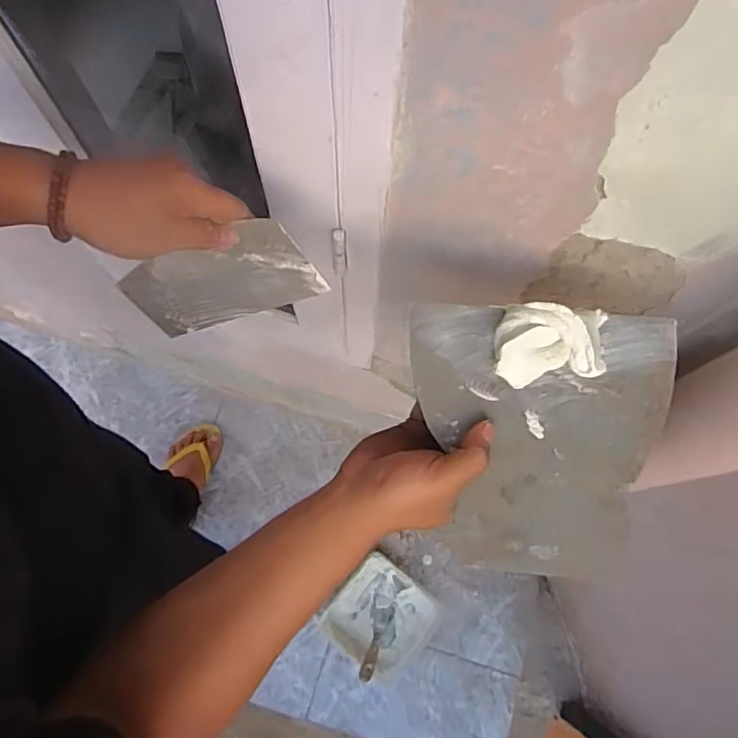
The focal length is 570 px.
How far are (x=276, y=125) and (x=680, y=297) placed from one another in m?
0.341

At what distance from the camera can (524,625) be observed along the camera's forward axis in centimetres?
119.6

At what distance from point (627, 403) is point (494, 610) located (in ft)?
3.092

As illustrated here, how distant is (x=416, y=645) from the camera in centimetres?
121.4

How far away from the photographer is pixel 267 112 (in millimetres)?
403

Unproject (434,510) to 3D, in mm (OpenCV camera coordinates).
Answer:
(43, 94, 382)

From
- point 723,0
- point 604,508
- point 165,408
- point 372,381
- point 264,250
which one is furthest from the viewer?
point 165,408

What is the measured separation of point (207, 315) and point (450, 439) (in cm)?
24.9

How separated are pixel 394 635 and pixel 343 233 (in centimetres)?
99.0

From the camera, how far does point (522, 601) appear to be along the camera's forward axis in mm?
1194

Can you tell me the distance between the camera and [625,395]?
409 mm

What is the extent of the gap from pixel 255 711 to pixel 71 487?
0.965m

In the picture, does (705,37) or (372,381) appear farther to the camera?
(372,381)

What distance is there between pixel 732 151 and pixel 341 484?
0.311 meters

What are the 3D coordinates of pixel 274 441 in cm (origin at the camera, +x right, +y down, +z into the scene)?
(-22.0, 16.7, 133.1)

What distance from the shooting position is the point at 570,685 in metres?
1.126

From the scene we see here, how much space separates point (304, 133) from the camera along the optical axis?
1.364 feet

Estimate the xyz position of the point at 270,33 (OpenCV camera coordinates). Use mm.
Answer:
(-59, -200, 343)

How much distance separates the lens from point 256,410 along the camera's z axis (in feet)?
4.429

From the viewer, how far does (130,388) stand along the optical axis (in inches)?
52.81

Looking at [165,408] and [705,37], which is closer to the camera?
[705,37]

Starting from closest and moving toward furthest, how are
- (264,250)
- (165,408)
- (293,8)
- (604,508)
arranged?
(293,8) < (604,508) < (264,250) < (165,408)

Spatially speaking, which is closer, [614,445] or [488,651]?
[614,445]
